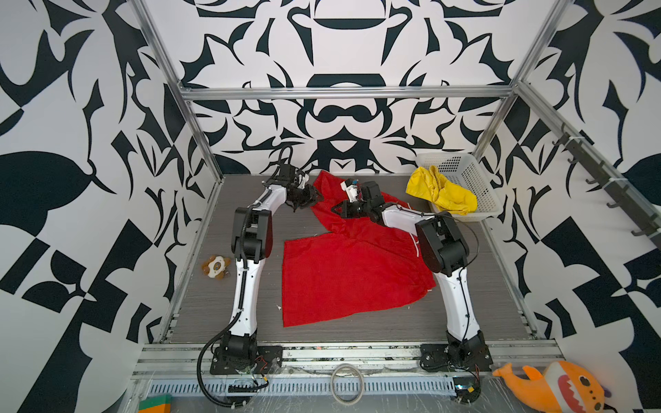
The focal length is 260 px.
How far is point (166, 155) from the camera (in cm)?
90.5
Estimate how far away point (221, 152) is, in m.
1.18
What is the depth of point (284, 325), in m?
0.82
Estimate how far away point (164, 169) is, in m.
0.89
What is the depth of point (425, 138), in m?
1.15
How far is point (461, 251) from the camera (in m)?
0.62
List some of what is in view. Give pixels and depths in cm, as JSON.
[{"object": "yellow shorts", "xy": [426, 182], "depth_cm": 104.0}, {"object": "brown white paw toy", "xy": [217, 266], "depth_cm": 91.1}, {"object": "aluminium frame crossbar", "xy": [511, 90], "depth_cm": 94.4}]
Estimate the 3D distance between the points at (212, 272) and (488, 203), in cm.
108.0
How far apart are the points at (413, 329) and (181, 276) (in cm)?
84.0
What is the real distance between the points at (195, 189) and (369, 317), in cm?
86.5
